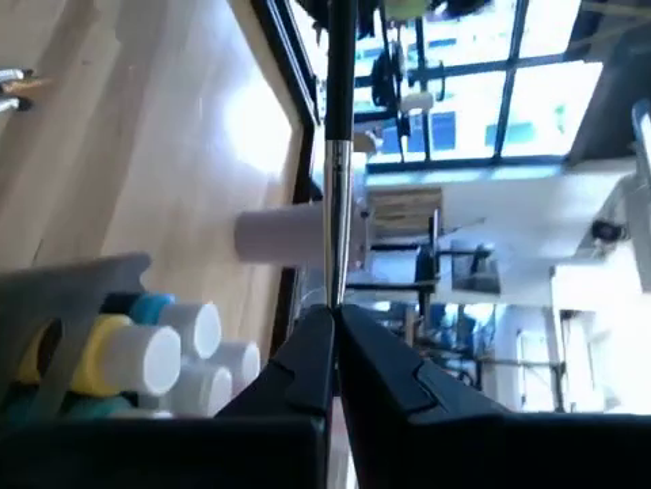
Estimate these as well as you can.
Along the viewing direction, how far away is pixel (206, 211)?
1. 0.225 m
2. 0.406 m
2.
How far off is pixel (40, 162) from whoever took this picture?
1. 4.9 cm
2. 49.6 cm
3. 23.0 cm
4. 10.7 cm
3.
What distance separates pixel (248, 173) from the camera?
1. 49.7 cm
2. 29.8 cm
1.
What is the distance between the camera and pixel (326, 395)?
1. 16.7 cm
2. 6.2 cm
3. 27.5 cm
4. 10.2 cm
2.
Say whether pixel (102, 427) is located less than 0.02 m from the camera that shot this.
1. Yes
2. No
2.
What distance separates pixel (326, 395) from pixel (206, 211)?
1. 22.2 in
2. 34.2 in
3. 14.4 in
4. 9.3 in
3.
